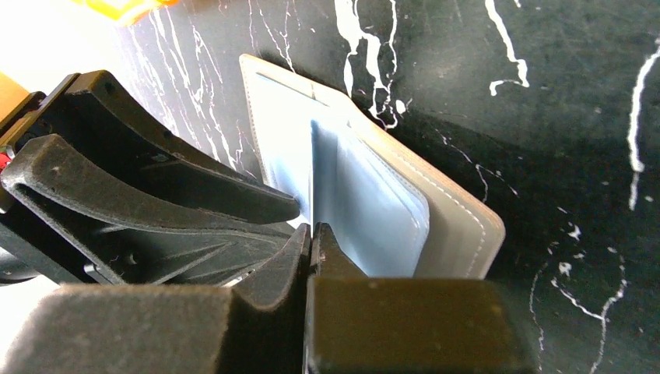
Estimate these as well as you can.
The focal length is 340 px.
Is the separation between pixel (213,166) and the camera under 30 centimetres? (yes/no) yes
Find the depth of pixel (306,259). 11 centimetres
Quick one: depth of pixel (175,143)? 17 centimetres
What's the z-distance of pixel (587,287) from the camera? 10 centimetres
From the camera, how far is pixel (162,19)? 26 centimetres
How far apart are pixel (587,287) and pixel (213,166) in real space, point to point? 17 centimetres
